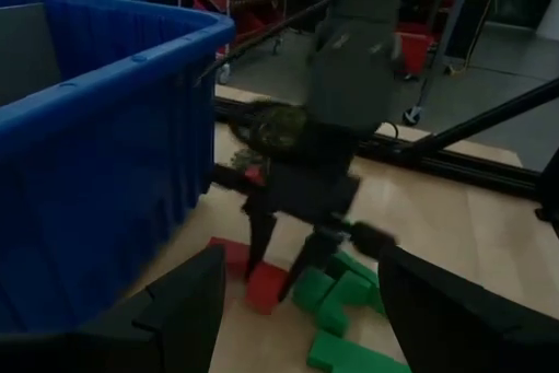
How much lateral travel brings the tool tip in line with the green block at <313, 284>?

2.8 cm right.

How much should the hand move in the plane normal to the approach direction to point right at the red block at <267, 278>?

1.7 cm left, 12.9 cm down.

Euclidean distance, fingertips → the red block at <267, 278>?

23.4 cm.

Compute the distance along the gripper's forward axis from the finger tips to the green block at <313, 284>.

20.2 cm.

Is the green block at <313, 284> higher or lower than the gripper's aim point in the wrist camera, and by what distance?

14.1 cm down.

